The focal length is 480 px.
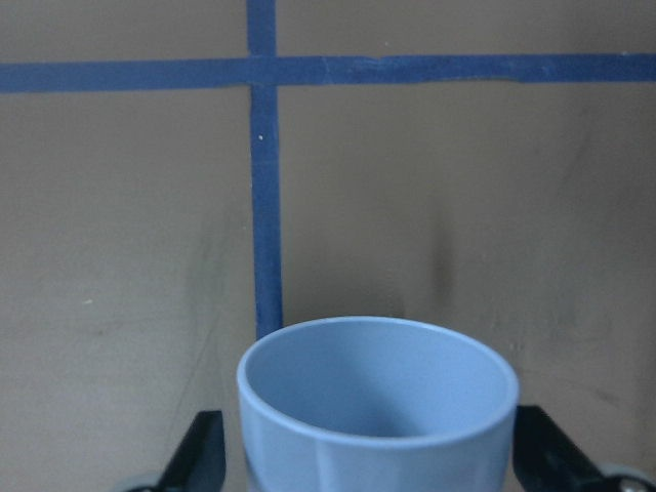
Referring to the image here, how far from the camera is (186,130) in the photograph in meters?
0.17

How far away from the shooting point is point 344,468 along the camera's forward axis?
0.11 meters

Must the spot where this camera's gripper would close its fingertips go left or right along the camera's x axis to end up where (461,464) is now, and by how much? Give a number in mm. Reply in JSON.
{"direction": "right", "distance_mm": 22}

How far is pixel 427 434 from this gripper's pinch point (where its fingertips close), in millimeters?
24

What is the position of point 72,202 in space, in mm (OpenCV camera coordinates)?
(-93, -16, 173)

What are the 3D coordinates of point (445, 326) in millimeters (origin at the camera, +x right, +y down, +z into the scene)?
(44, 30, 182)

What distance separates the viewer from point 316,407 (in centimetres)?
16.5

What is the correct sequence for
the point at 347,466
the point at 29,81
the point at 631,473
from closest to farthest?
1. the point at 347,466
2. the point at 29,81
3. the point at 631,473

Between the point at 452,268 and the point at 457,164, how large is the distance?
0.04 metres

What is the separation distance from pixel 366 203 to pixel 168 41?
91 mm

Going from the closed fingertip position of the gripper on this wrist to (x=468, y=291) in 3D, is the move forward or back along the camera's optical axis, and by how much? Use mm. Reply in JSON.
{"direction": "forward", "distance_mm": 21}

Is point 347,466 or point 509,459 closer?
point 347,466

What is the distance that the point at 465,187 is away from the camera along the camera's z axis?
0.579 feet

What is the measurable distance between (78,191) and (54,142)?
0.02m

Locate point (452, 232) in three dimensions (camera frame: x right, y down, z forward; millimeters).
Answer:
(46, -6, 178)

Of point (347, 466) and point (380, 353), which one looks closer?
point (347, 466)

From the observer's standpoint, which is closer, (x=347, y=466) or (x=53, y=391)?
(x=347, y=466)

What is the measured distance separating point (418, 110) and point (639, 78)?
8.2 centimetres

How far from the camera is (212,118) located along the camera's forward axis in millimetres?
171

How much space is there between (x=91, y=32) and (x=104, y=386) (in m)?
0.13

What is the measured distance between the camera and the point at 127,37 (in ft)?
0.55

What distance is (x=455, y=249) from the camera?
0.588 ft

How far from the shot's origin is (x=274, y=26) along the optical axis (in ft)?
0.55

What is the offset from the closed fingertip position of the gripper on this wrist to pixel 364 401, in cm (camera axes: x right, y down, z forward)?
(0.0, -0.3, 0.9)

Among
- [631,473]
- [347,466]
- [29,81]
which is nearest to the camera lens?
[347,466]

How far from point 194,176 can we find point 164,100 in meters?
0.03

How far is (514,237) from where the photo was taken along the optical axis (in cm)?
17.9
